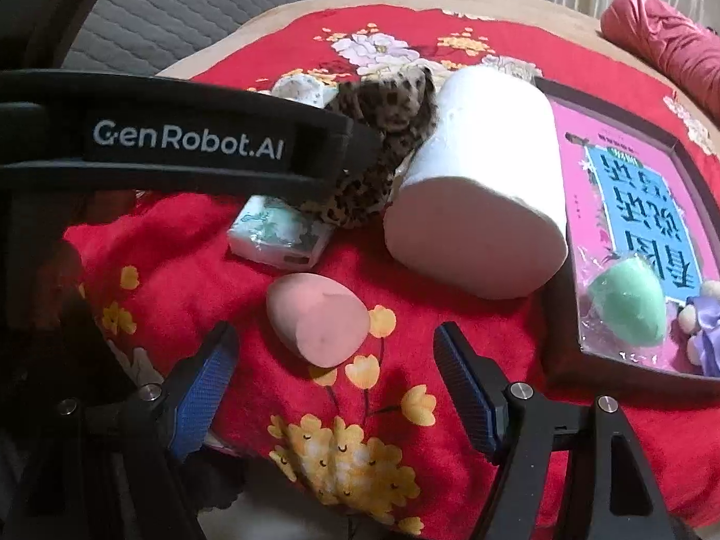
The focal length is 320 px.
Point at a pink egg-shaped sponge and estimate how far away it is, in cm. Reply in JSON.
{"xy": [318, 321], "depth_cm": 13.7}
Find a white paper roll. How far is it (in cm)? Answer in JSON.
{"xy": [479, 196], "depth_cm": 12.2}
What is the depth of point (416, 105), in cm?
12.0
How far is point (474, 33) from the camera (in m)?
0.462
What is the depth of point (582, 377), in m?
0.111
